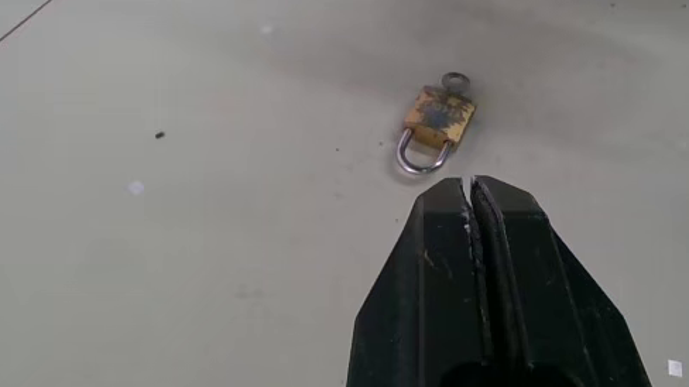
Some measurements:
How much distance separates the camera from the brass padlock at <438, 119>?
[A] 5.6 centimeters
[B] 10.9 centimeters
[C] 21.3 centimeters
C
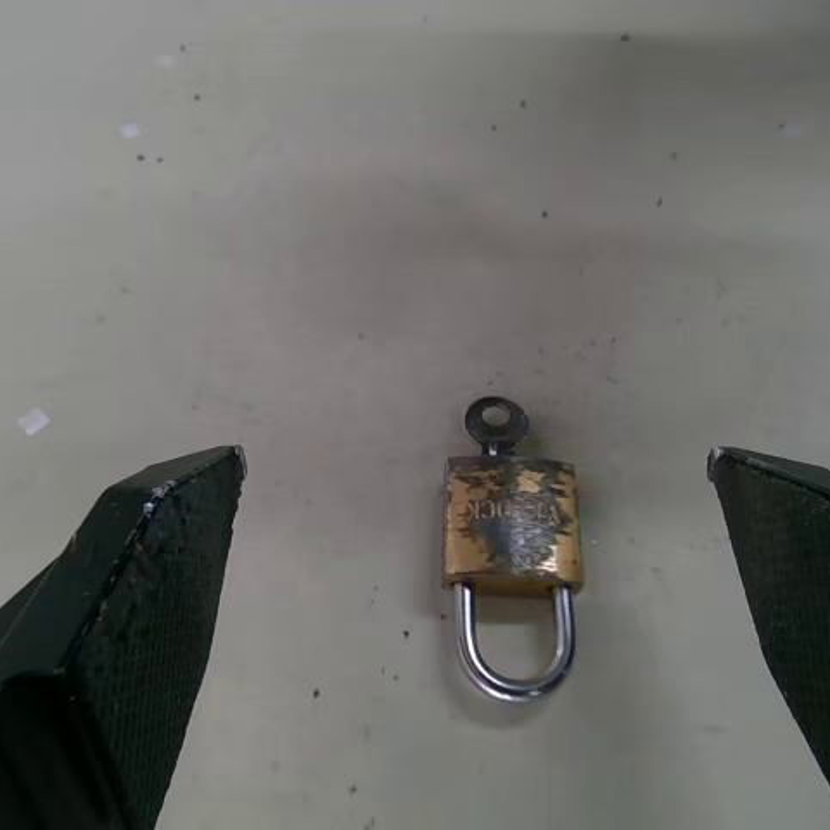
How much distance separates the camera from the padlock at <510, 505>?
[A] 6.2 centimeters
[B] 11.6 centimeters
B
